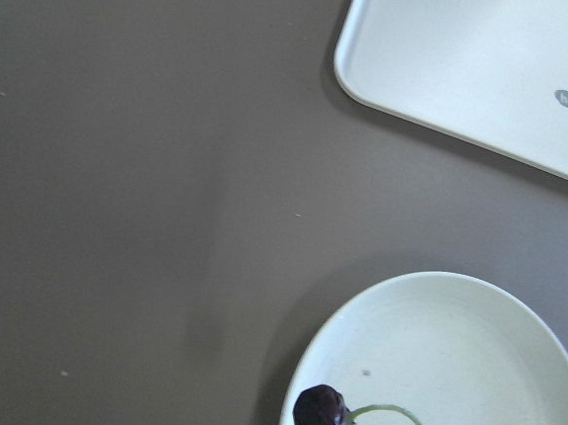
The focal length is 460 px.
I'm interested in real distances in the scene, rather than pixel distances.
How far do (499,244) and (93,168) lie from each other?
0.288 meters

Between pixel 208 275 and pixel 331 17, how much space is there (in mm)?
223

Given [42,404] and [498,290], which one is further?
[498,290]

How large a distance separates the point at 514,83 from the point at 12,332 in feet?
1.324

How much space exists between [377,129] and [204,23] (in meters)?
0.151

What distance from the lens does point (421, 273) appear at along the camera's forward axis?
0.288 metres

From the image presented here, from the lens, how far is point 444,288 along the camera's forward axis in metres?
0.295

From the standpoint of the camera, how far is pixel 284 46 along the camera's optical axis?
13.80 inches

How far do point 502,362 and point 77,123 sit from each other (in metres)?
0.324

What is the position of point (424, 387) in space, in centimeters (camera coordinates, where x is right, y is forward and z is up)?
(9.0, 29.3, -11.4)

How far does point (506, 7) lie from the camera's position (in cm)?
39.9

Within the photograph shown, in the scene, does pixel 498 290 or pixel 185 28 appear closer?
pixel 498 290

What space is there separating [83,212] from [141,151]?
53mm

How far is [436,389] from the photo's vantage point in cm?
29.4

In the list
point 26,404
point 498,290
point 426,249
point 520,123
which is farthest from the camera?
point 520,123

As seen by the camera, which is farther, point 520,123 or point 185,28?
point 520,123

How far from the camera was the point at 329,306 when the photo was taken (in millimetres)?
301

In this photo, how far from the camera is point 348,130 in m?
0.340

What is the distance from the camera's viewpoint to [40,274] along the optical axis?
0.912ft

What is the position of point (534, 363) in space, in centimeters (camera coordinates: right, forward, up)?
(16.5, 29.7, -10.0)

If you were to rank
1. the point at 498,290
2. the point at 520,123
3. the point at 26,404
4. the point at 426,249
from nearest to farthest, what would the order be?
the point at 26,404 → the point at 498,290 → the point at 426,249 → the point at 520,123

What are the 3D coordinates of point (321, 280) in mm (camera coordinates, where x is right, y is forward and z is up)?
(25, 305, -45)

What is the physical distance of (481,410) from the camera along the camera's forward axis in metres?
0.295
